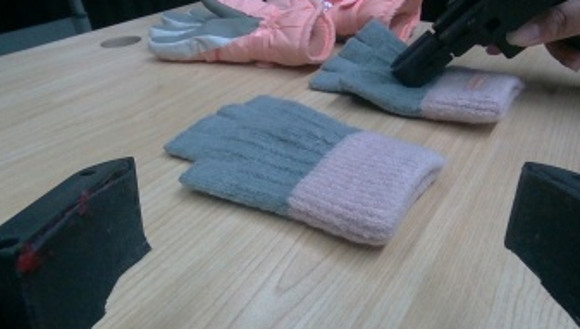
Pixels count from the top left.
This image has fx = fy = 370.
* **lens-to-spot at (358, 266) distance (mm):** 164
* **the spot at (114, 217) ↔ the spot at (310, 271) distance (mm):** 101
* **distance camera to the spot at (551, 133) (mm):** 247
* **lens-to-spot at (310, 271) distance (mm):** 163
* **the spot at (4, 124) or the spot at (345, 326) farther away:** spot at (4, 124)
